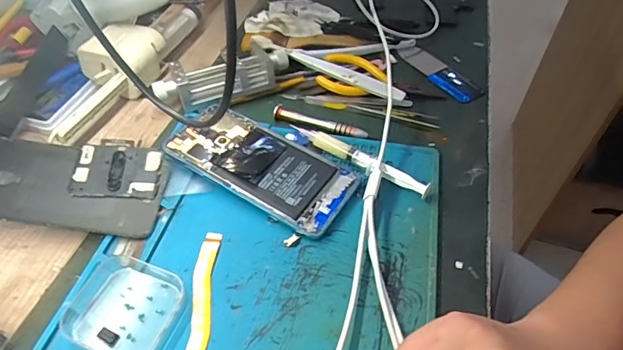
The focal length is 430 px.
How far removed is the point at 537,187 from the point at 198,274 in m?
1.024

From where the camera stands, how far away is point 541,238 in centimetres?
118.4

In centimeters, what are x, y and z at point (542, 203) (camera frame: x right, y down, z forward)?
(58.9, 7.3, 110.9)

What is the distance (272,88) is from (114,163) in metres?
0.172

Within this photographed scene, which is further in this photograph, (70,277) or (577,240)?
(577,240)

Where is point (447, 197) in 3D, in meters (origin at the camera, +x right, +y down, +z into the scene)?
(0.113, 0.018, 0.359)

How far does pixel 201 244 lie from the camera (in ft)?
1.076

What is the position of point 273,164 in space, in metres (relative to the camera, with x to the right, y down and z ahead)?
(-0.032, -0.009, 0.364)

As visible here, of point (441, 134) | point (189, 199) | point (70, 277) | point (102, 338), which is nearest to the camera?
point (102, 338)

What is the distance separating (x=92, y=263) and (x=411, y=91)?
32.6cm

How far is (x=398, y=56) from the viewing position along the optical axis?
0.499 m

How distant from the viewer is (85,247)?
33.0 cm

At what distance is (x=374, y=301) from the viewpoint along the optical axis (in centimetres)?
29.6

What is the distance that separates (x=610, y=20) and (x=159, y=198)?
0.896 metres

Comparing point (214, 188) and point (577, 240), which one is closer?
point (214, 188)

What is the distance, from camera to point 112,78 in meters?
0.433

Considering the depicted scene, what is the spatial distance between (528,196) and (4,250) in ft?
3.680

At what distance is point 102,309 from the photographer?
0.289 meters

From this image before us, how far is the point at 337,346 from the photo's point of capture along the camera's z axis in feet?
0.911

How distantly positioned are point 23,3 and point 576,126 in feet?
3.405

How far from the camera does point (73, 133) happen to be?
0.381m

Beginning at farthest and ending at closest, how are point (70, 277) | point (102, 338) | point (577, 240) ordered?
point (577, 240)
point (70, 277)
point (102, 338)

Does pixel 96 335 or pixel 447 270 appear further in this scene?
pixel 447 270
